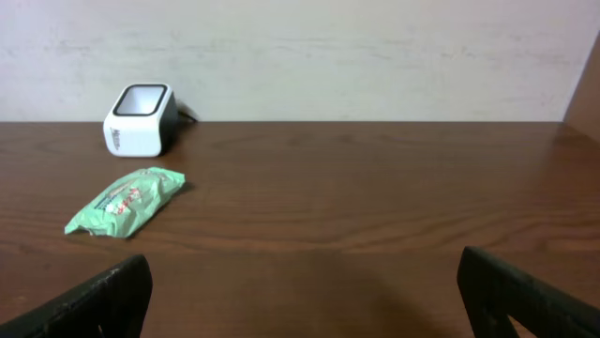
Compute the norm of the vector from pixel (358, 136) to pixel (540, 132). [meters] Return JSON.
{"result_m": 0.356}
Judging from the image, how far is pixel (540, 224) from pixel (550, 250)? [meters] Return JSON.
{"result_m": 0.044}
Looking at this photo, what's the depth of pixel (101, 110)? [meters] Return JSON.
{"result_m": 0.596}
